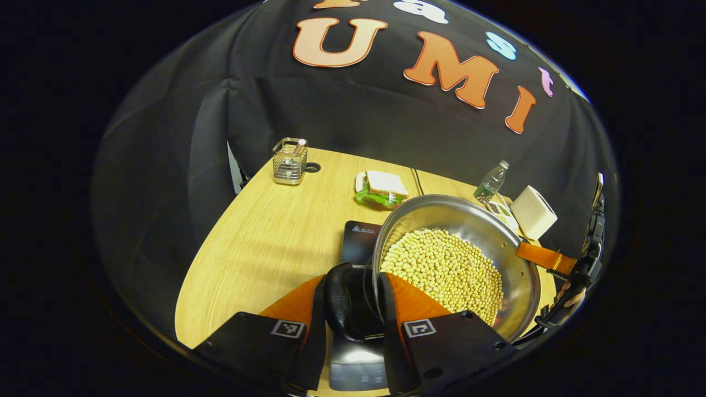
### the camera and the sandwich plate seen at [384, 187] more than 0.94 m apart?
No.

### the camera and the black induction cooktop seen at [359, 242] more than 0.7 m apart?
No.

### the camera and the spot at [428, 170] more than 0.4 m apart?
Yes.

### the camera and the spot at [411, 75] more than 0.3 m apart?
Yes.

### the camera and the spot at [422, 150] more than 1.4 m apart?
No.

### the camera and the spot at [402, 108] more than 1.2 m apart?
No.

